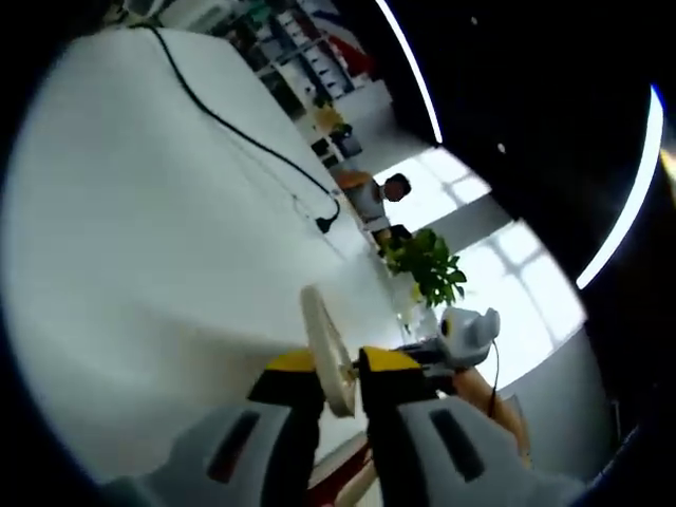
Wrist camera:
**Question:** From the camera's point of view, is the spot at (490, 201) more than 400 cm away? Yes or no?
**Answer:** no

**Question:** From the camera's point of view, is the spot at (256, 80) more than 30 cm away? Yes or no?
**Answer:** yes

**Question:** From the camera's point of view, is the spot at (466, 321) more than 10 cm away? Yes or no?
**Answer:** yes

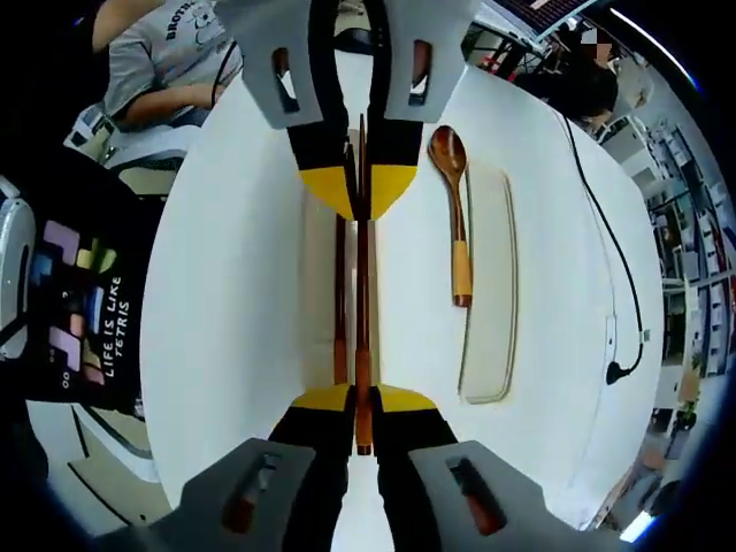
**Question:** From the camera's point of view, is the spot at (403, 286) more than 11 cm away? Yes or no?
**Answer:** yes

**Question:** From the camera's point of view, is the spot at (372, 177) more than 23 cm away? Yes or no?
**Answer:** no

**Question:** From the camera's point of view, is the spot at (460, 183) more than 30 cm away? Yes or no?
**Answer:** no

